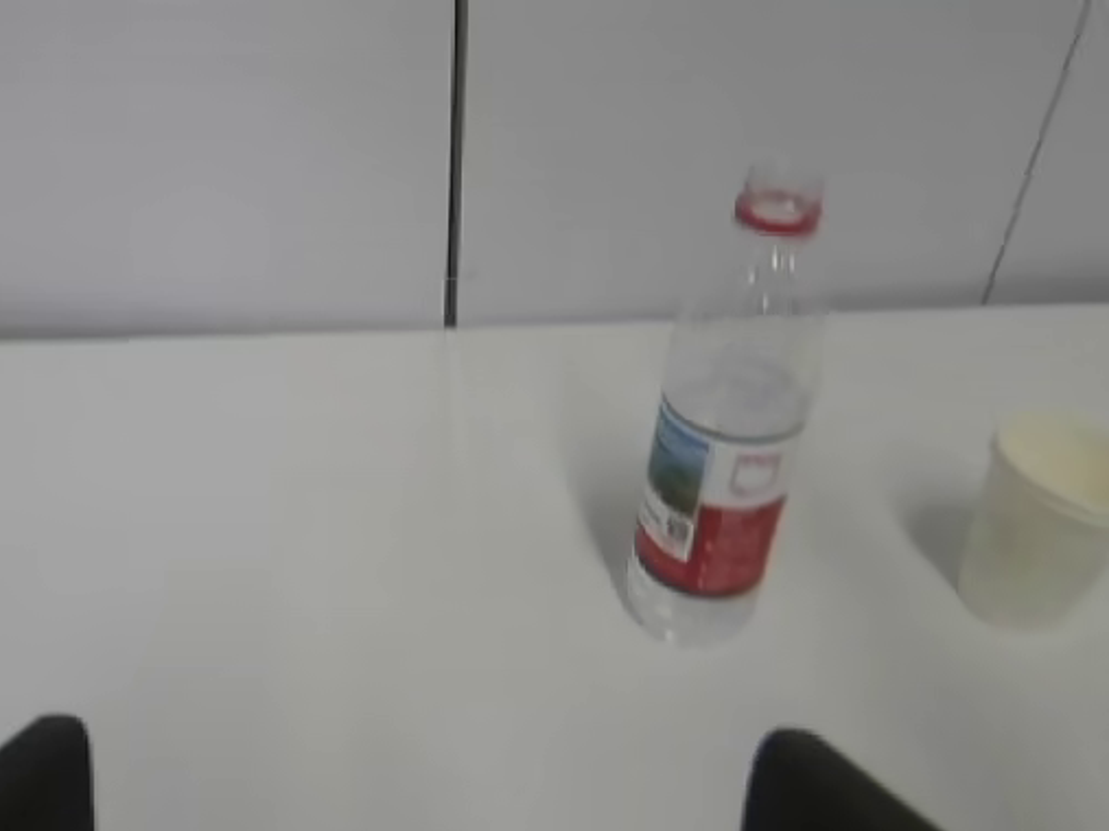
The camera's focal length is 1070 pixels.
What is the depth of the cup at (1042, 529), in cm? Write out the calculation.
True span ~ 10.2 cm
Endpoints: (1017, 627), (1071, 418)
Span in the image = sqrt((1071 - 1017)**2 + (627 - 418)**2) = 216 px
Depth = focal length * true span / span in the image = 1070 * 10.2 / 216 = 50.5 cm
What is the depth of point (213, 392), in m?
0.68
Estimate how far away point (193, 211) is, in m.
0.70
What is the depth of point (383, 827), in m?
0.43
